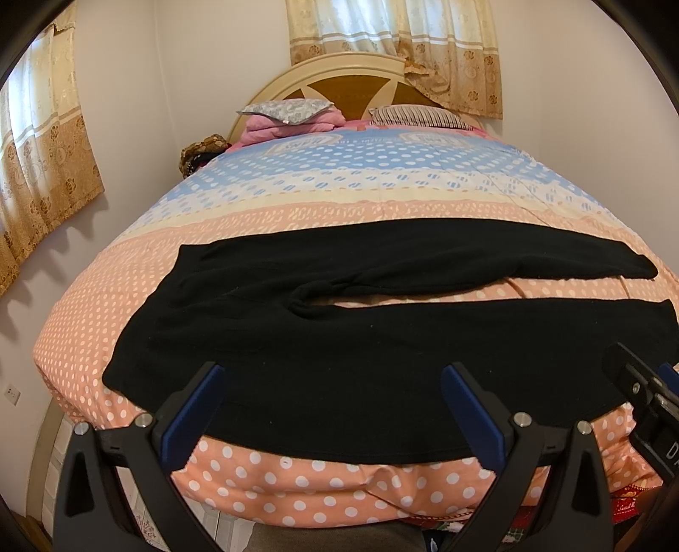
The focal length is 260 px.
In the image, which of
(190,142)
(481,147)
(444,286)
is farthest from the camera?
(190,142)

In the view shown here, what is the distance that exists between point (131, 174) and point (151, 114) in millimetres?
546

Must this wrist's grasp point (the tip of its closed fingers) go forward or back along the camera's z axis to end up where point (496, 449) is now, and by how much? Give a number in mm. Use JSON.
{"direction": "back", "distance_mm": 73}

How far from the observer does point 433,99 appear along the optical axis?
1.311 m

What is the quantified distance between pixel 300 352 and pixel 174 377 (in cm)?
12.9

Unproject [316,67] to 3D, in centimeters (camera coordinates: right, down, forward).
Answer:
(-10.1, -150.1, 127.5)

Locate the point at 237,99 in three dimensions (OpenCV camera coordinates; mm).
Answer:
(-689, -1396, 1430)

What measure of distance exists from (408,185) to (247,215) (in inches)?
13.05

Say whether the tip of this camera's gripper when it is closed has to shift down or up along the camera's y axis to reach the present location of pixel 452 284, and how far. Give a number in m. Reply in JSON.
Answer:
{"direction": "up", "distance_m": 0.041}

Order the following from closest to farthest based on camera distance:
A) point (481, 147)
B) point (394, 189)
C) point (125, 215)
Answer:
1. point (394, 189)
2. point (481, 147)
3. point (125, 215)

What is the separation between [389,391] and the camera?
0.627 ft

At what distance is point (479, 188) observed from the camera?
1.538 feet

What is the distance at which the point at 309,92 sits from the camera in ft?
4.592

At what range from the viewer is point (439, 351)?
0.206m

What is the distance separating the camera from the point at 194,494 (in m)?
0.135

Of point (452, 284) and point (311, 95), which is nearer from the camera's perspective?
point (452, 284)

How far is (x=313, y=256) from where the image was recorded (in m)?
0.335

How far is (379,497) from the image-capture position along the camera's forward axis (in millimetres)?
134

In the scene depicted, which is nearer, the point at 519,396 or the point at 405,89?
the point at 519,396

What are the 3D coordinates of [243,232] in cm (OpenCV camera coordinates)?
(-15.1, -9.8, 41.9)

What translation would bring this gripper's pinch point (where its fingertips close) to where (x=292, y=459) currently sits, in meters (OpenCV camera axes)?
(-0.029, 0.089, 0.031)

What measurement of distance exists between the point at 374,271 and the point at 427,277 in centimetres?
5.8

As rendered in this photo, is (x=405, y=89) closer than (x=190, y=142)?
Yes

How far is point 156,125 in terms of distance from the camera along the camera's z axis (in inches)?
52.85

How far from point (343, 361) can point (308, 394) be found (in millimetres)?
41

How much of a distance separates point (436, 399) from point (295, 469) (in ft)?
0.390

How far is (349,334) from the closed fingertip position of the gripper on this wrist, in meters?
0.104
